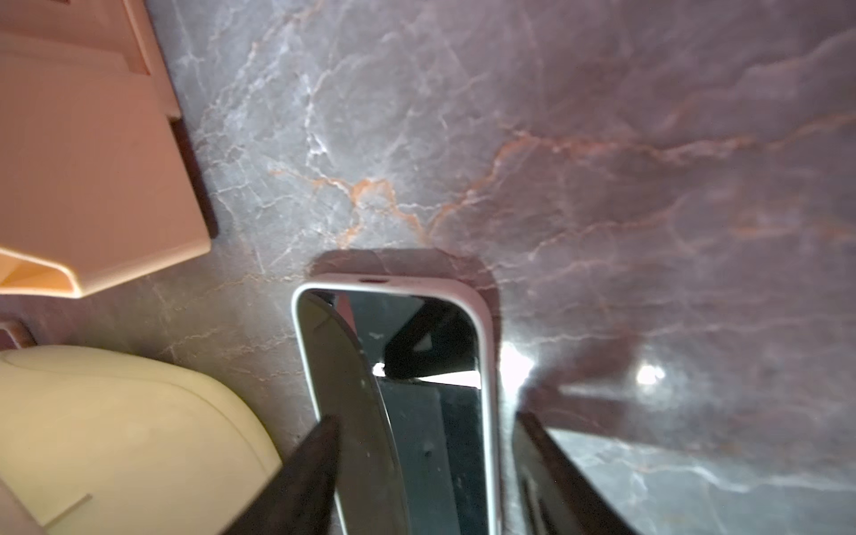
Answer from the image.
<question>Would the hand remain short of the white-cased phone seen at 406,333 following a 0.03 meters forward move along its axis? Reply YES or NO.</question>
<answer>NO</answer>
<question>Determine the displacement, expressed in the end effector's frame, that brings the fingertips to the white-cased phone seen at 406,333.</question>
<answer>left 0.006 meters; up 0.024 meters; forward 0.016 meters</answer>
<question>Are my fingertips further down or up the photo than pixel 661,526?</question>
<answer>up</answer>
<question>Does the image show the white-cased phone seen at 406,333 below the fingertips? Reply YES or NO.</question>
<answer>NO</answer>
